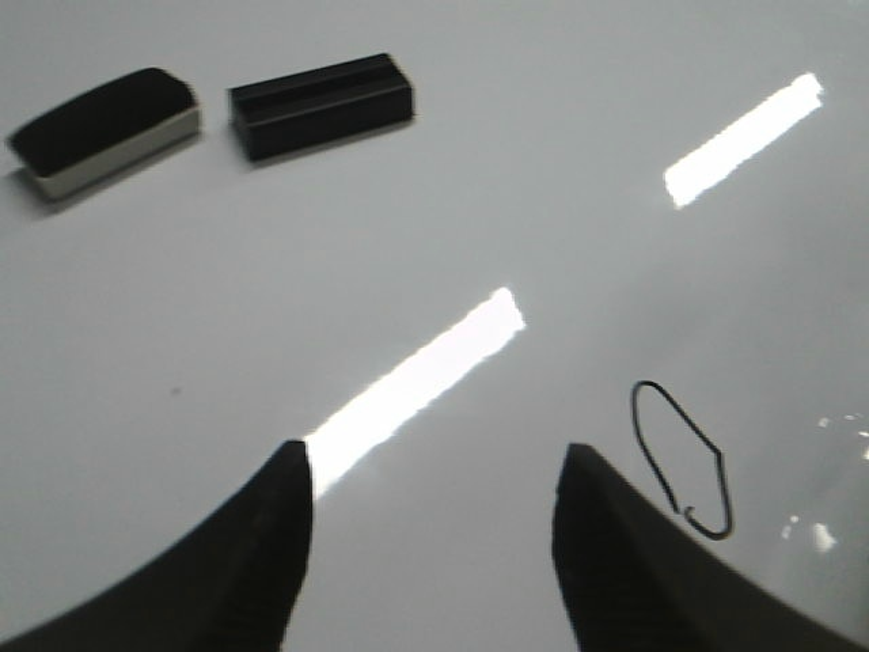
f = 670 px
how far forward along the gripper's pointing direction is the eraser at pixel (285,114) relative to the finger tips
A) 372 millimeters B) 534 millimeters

A

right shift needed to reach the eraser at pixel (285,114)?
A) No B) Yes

A

